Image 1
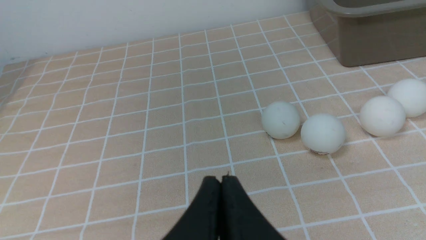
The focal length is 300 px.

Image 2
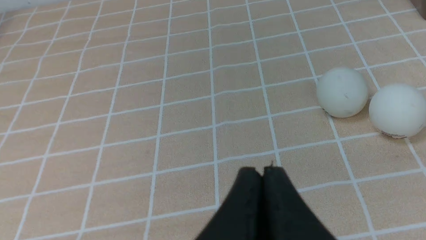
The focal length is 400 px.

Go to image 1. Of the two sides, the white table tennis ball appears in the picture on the right.
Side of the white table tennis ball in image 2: right.
